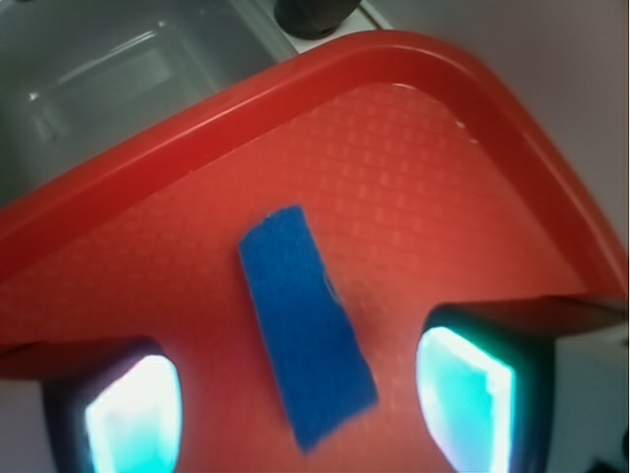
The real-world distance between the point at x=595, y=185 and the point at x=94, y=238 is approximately 0.20 meters.
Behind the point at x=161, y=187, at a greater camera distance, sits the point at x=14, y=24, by 0.06 meters.
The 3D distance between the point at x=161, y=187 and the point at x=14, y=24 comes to 0.19 meters.
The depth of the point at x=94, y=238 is 0.12 meters.
